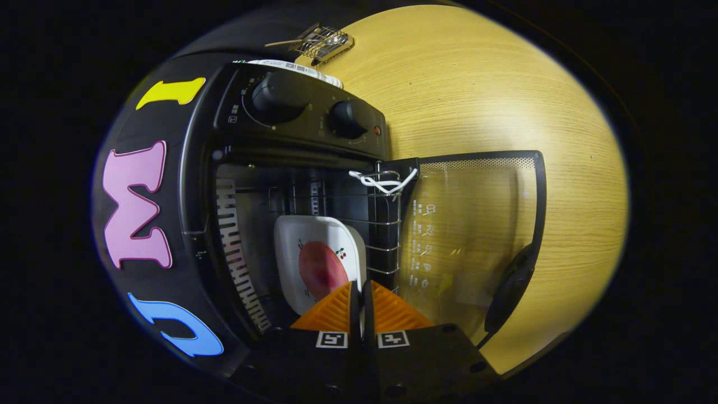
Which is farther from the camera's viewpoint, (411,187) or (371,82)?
(371,82)

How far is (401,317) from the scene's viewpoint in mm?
86

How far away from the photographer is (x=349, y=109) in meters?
0.125

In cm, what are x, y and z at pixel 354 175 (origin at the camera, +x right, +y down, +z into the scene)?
(-0.8, -3.6, 16.5)

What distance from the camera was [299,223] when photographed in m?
0.198

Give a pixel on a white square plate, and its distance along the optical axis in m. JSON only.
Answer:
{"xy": [293, 233], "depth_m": 0.209}

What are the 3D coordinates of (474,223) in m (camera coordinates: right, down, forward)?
(0.112, 0.016, 0.161)

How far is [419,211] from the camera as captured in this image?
0.194 metres

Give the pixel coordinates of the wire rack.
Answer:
(387, 235)

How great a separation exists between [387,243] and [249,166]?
0.452ft

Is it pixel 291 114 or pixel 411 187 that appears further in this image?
pixel 411 187

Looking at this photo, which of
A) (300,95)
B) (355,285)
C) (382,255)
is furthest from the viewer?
(382,255)

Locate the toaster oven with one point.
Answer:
(297, 185)

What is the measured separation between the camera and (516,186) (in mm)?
132

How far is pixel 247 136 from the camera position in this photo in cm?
8.1

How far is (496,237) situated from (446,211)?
0.210 ft

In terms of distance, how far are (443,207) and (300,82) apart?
18.3 centimetres

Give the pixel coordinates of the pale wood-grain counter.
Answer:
(505,101)

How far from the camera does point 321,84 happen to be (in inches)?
4.42

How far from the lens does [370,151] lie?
0.167 m

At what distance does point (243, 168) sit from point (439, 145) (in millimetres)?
184
